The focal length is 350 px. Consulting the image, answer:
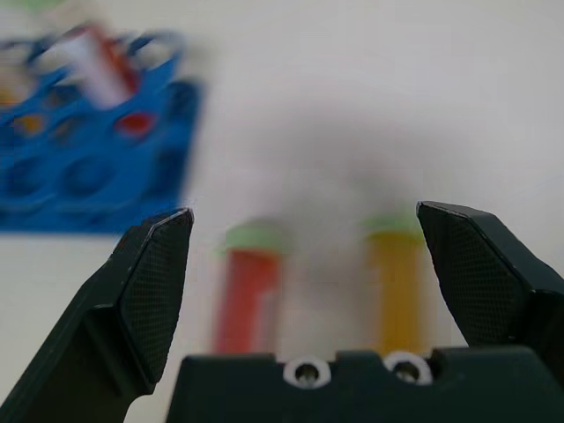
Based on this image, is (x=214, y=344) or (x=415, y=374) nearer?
(x=415, y=374)

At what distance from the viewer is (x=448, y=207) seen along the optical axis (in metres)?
0.089

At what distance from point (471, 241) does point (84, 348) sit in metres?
0.078

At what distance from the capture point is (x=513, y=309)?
0.063 metres

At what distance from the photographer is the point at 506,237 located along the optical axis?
72 millimetres

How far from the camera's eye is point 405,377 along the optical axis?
0.057 metres

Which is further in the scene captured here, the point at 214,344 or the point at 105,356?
the point at 214,344

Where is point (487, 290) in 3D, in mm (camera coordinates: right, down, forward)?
(43, 16, 70)

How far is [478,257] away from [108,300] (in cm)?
7.3

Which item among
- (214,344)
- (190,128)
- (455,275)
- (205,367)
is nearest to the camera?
(205,367)

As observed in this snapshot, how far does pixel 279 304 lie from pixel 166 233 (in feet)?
0.353

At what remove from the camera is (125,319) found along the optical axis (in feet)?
0.202

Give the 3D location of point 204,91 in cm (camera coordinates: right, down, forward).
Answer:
(-5.4, -8.9, 25.6)

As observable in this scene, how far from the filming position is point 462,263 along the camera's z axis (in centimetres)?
7.9

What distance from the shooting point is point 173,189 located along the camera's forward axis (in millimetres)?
200

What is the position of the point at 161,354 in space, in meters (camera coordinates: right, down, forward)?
(-0.025, 0.031, 0.075)

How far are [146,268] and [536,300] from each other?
7.2cm

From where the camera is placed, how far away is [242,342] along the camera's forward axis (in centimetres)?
17.0

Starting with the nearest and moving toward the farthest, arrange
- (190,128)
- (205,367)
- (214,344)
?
(205,367) → (214,344) → (190,128)

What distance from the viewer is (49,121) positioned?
0.208m

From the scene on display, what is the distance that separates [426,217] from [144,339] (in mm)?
78
